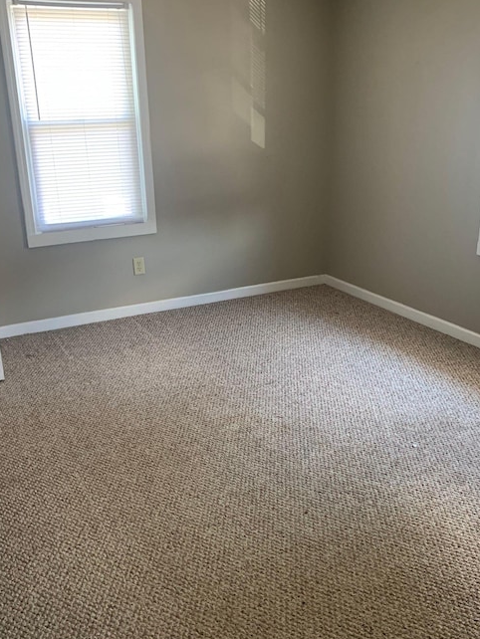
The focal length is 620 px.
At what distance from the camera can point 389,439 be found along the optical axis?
9.44 ft

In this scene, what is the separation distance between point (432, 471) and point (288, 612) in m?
1.00

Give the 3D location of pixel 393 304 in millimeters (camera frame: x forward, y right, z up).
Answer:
(4503, 1118, 113)

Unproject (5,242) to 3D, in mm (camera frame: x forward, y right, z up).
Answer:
(3983, -1503, 496)

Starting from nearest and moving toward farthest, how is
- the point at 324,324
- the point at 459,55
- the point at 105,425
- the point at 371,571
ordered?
the point at 371,571, the point at 105,425, the point at 459,55, the point at 324,324

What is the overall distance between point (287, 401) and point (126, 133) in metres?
2.18

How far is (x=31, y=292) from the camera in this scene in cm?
415

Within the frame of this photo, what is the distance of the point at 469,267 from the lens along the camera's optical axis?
3.85 meters

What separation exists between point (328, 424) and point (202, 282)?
6.62 ft

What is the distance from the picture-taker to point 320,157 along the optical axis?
4.89 m

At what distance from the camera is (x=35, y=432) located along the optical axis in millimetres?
2982

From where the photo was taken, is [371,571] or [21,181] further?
[21,181]

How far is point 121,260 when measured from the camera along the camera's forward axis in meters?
4.39

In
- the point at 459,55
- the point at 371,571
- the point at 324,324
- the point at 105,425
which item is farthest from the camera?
the point at 324,324

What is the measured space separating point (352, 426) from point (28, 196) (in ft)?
8.13

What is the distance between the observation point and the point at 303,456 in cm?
274

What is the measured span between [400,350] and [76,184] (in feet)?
7.77

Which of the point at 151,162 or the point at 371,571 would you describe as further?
the point at 151,162

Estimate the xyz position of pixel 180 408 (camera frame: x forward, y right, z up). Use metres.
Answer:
(3.18, -0.30, -0.45)

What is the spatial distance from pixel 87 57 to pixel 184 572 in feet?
10.5

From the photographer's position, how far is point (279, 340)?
4.02 metres

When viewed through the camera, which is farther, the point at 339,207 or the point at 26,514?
the point at 339,207

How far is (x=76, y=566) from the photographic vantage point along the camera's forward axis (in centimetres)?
214
